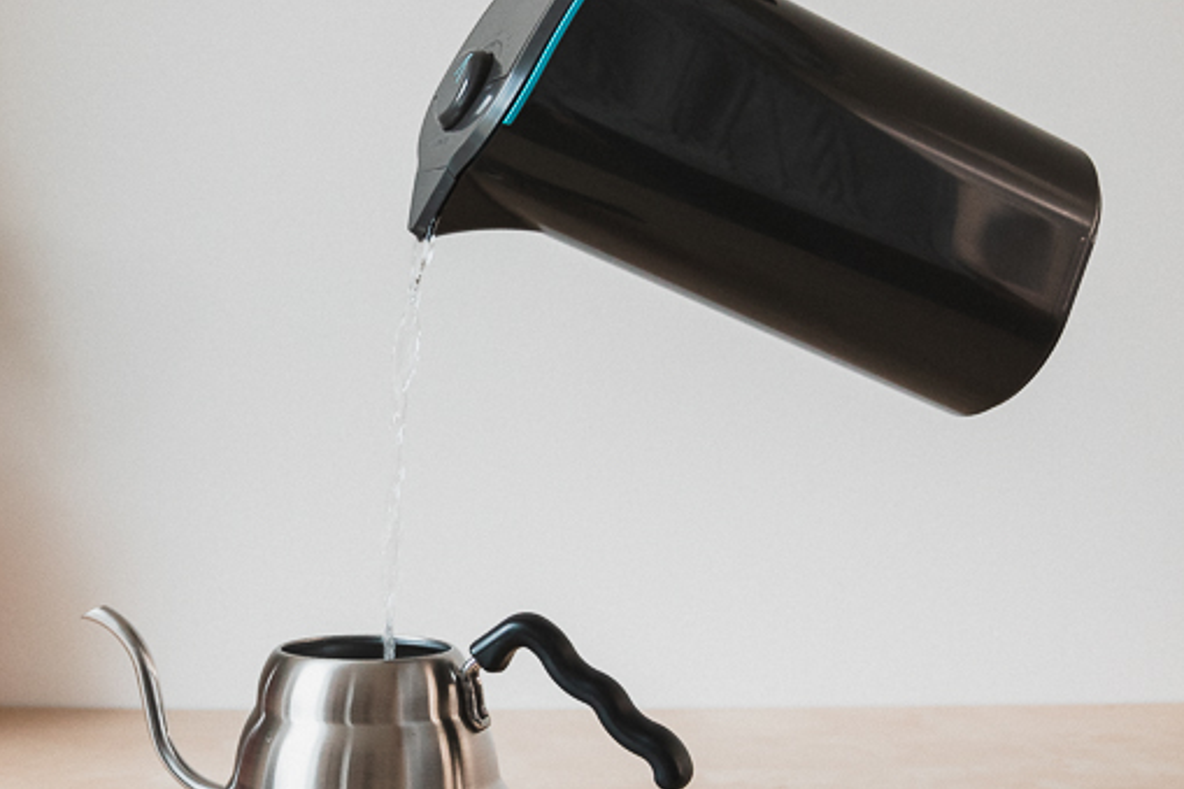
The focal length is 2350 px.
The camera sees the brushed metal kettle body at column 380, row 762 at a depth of 41 inches.
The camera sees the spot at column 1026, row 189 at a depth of 41 inches.
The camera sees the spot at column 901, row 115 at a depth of 40 inches.
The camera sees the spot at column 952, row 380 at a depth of 41 inches.
